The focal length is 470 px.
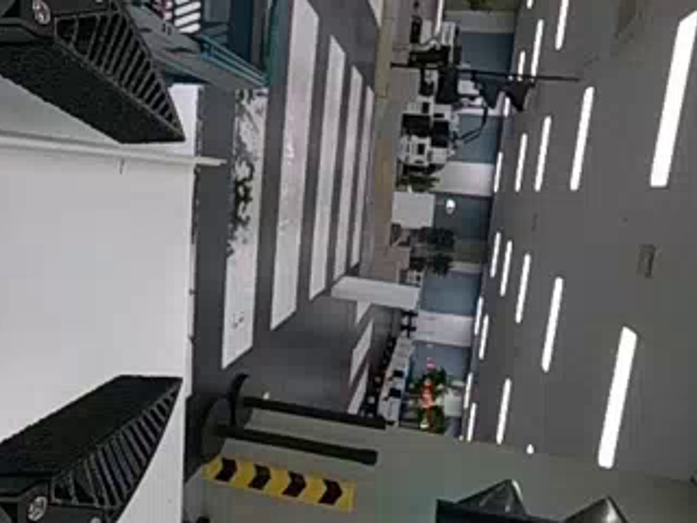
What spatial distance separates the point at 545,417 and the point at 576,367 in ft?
3.997

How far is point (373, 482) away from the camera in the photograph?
251.8 cm

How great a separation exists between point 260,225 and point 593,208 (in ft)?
13.157

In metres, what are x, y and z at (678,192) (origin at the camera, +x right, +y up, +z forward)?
(2.350, 0.489, 3.332)

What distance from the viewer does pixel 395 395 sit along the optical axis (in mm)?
9928

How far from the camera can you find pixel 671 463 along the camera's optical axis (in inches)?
117.03

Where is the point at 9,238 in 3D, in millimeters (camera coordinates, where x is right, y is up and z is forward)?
(-259, 18, 359)

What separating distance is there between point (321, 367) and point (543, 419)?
3.172 metres

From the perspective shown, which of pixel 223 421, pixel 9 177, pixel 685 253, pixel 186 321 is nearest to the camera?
pixel 9 177

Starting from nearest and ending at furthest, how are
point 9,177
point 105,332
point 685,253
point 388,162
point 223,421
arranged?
point 9,177
point 105,332
point 223,421
point 685,253
point 388,162

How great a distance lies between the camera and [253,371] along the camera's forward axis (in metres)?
3.044

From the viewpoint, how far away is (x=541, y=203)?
792.7cm

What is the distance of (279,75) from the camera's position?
2871 millimetres

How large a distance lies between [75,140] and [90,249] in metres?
0.103

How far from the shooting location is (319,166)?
400.2 cm

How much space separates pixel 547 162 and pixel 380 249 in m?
3.171

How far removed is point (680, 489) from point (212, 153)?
3090 mm

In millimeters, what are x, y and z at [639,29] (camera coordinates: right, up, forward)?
(2800, 2238, 4494)

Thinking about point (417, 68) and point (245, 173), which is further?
point (417, 68)

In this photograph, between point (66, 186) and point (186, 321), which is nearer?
point (66, 186)

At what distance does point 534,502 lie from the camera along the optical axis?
2.458 metres

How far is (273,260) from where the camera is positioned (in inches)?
124.22

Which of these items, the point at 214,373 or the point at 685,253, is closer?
the point at 214,373
